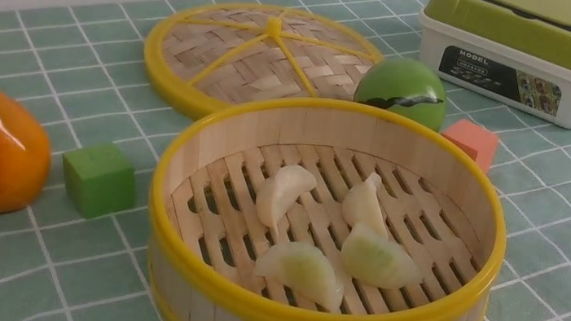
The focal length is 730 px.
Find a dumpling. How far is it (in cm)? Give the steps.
Position in the image: (296, 264)
Opposite edges: (267, 251), (344, 290)
Span in the image = √((344 - 267)² + (290 - 251)²) = 86 px
Physical span ≈ 5.1 cm
Distance from the camera = focal length · physical span / span in the image = 730 · 5.1 / 86 = 43.3 cm
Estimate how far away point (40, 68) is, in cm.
65.2
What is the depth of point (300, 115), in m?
0.54
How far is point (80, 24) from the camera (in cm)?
72.9
